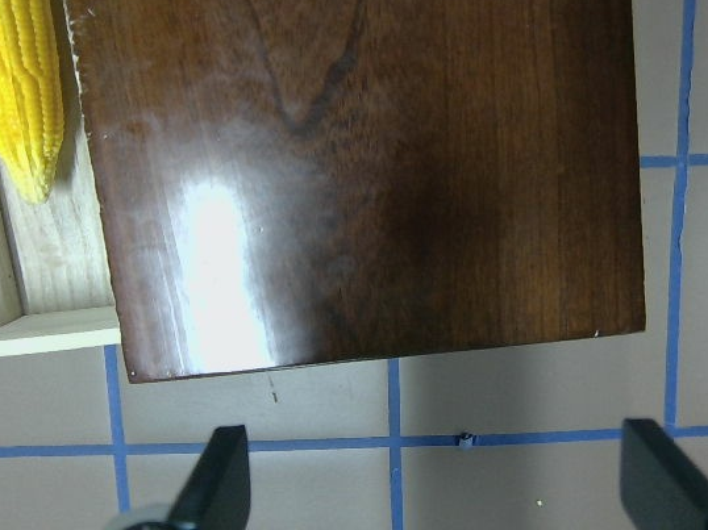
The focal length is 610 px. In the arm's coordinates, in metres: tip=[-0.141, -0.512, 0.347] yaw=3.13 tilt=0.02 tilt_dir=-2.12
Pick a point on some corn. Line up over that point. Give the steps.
Corn: pixel (17, 42)
Going straight down, the gripper lands at: (407, 307)
Gap right in the image ≈ -0.205 m
Gap up in the image ≈ 0.138 m
Image right, in the arm's axes = (cos(yaw), sin(yaw)) = (cos(3.13), sin(3.13)) = (-1.000, 0.012)
Image up, in the arm's axes = (-sin(yaw), cos(yaw)) = (-0.012, -1.000)
Move = gap right × image right + gap up × image up = -0.205 × (-1.000, 0.012) + 0.138 × (-0.012, -1.000) = (0.203, -0.140) m
Goal = tip + move = (-0.141, -0.512) + (0.203, -0.140) = (0.062, -0.652) m
Distance to move = √(0.203² + (-0.140)²) = 0.247 m
Lined up to begin with (within 0.02 m)? 0.247 ≥ 0.02, so no
